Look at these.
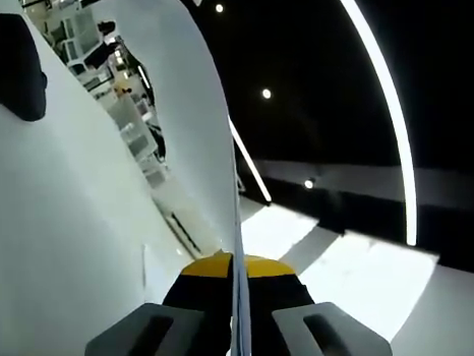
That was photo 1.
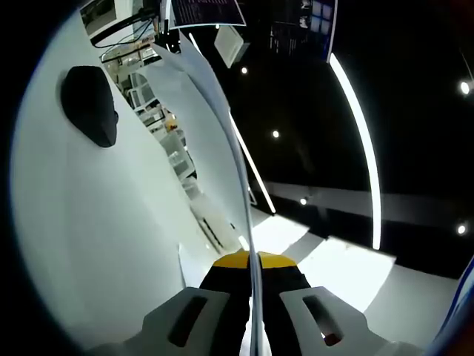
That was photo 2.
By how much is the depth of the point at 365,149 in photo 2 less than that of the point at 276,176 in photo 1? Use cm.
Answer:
289 cm.
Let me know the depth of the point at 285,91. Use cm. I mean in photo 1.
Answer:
275 cm.
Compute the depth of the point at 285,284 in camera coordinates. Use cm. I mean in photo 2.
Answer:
6 cm.
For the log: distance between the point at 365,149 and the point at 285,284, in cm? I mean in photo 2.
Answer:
190 cm.
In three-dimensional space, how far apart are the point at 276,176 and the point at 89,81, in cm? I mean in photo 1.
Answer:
395 cm.
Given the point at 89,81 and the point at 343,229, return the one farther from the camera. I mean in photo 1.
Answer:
The point at 343,229.
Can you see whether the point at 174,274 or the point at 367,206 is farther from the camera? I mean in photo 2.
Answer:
The point at 367,206.
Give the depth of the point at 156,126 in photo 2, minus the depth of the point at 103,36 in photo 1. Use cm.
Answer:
137 cm.
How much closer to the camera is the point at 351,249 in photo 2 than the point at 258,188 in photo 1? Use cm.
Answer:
280 cm.
